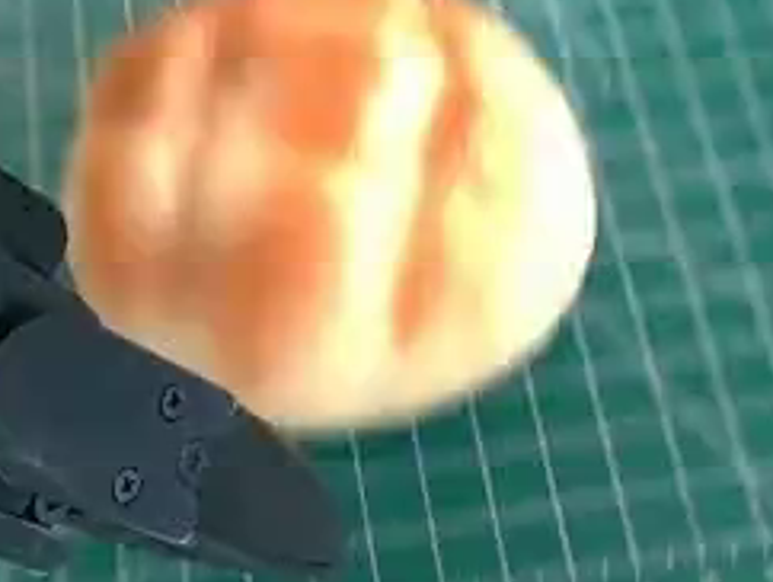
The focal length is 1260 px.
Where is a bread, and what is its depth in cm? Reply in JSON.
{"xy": [333, 206], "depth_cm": 16.1}
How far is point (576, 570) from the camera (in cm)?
18.7
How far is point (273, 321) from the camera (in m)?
0.16
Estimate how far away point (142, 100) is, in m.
0.18
